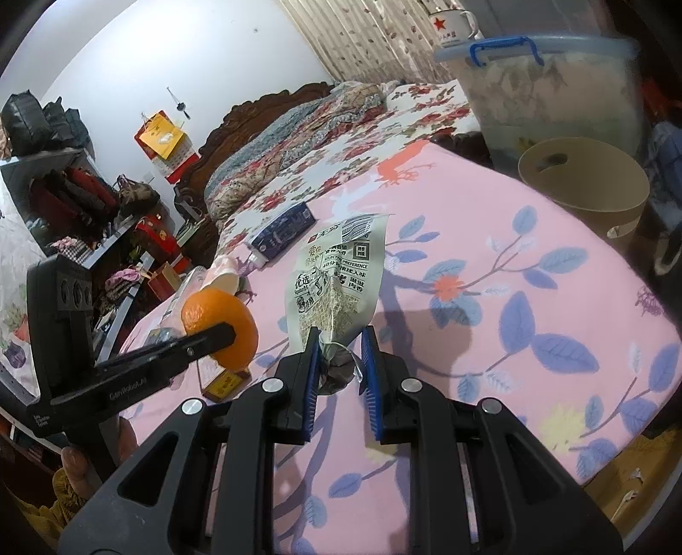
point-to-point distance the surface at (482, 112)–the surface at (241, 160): 176.3 cm
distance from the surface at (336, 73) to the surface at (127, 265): 243.0 cm
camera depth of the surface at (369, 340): 10.9 cm
